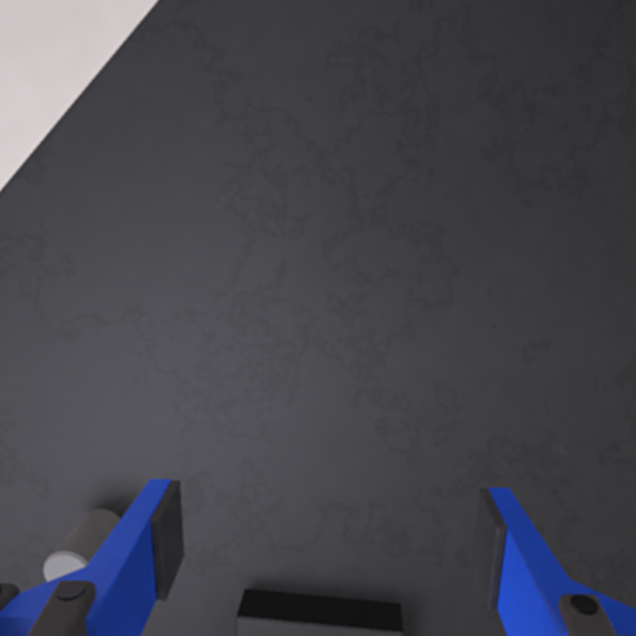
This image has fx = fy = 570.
Which is farther out, the point at (x=451, y=22) or the point at (x=542, y=522)?
Answer: the point at (x=542, y=522)
Which is farther out, the point at (x=203, y=381) or the point at (x=605, y=99)?
Answer: the point at (x=203, y=381)
Distance, the point at (x=542, y=522) to the cylinder at (x=80, y=544)?
Answer: 220 mm
